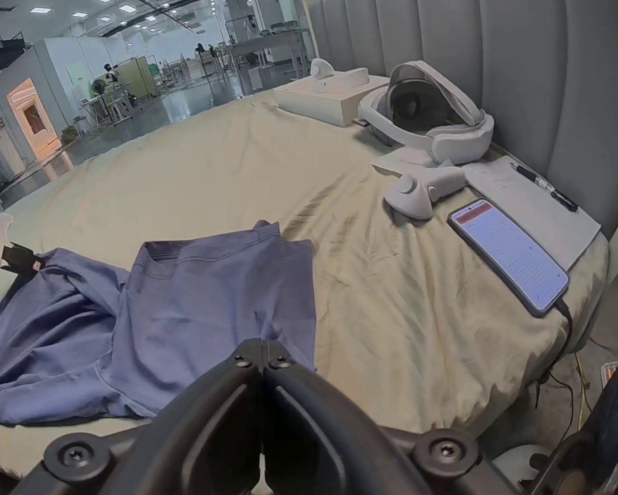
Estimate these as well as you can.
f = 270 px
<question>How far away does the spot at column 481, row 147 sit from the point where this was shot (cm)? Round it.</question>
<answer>36 cm</answer>
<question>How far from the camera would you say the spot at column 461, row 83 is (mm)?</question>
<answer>410 mm</answer>
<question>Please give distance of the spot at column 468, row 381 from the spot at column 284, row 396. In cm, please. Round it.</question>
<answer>18 cm</answer>
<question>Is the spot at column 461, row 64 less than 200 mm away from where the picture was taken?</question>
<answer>no</answer>
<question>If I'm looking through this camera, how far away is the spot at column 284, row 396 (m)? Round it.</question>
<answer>0.08 m</answer>
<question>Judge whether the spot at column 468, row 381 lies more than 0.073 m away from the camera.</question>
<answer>yes</answer>
